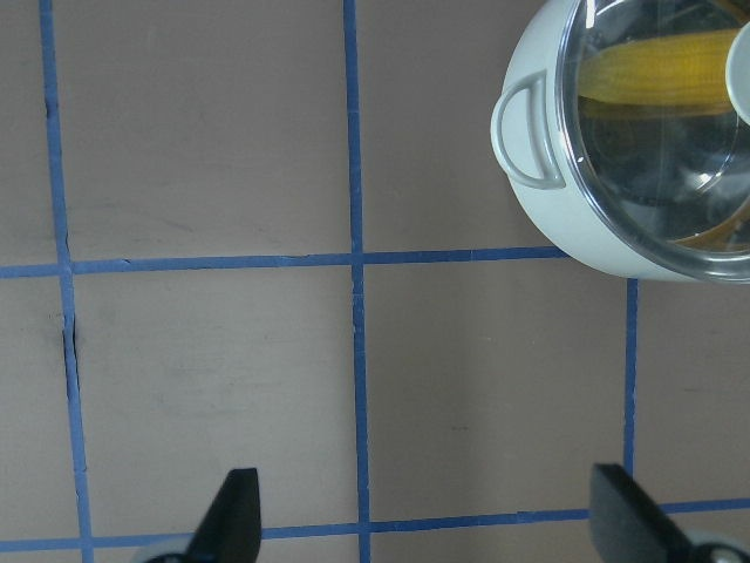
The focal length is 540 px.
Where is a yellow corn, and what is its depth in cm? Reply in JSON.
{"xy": [675, 69], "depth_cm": 36.7}
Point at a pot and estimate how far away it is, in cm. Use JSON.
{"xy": [621, 116], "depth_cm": 40.9}
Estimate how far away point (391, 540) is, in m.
0.48
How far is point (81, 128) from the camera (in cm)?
43.5
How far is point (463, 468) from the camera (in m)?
0.48
